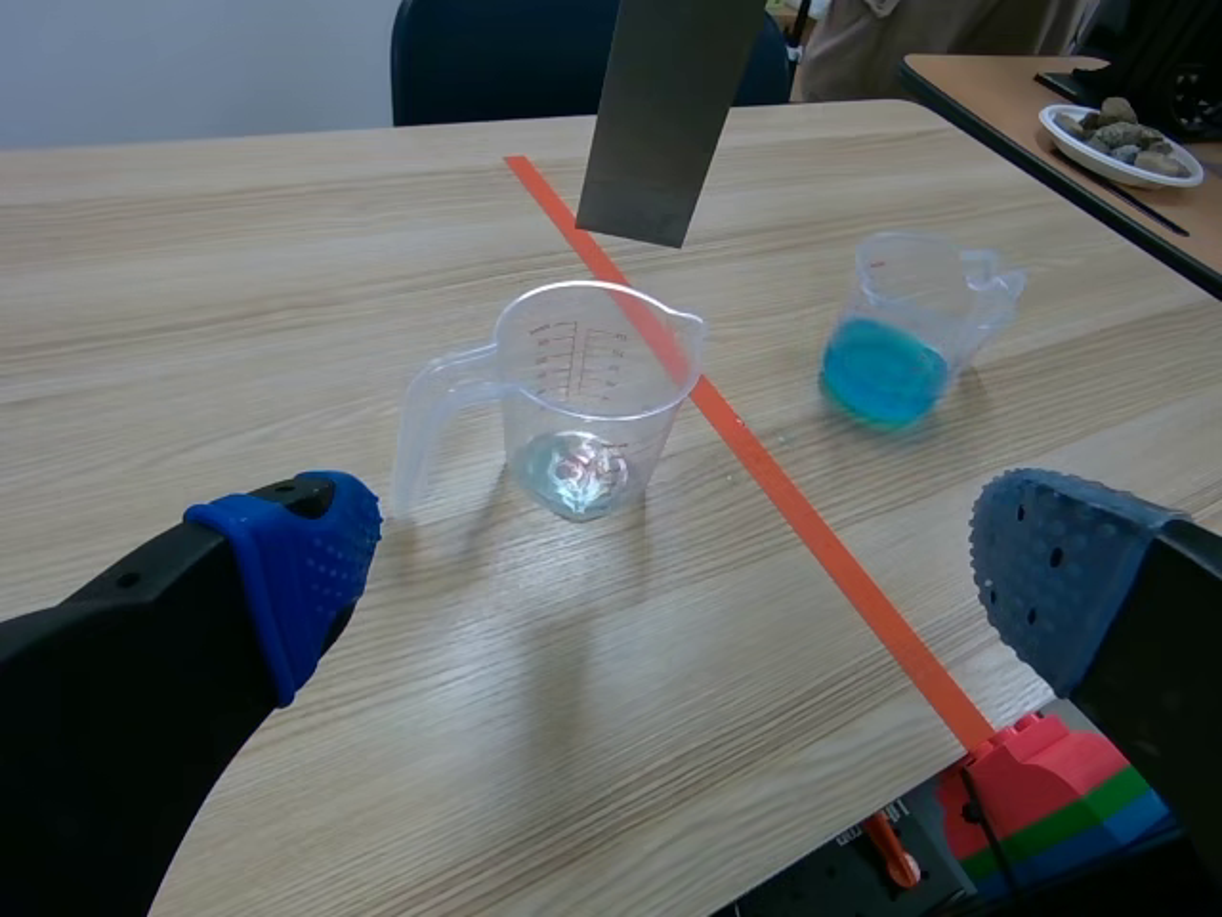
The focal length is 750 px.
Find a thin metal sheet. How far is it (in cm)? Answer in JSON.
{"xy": [680, 52], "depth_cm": 18.9}
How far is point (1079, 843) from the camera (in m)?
0.282
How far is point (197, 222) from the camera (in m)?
0.495
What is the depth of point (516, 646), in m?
0.332
